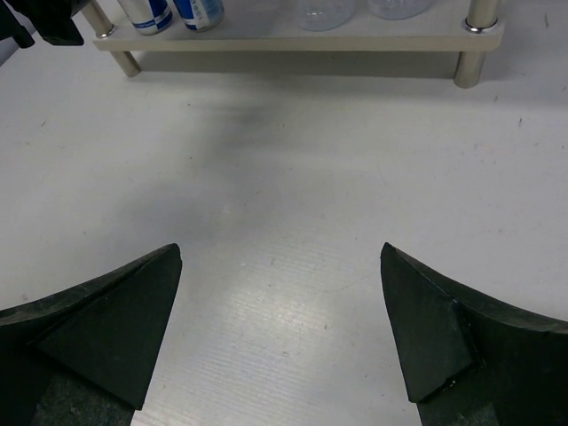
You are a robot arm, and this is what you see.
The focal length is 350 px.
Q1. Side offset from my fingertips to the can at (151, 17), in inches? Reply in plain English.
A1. The left/right displacement of the can at (151, 17) relative to the tool tip is 6.7 inches left.

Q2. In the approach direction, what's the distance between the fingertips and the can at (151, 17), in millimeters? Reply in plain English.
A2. Counting only the direction the gripper points, the can at (151, 17) is ahead of the jaw tips by 374 millimeters.

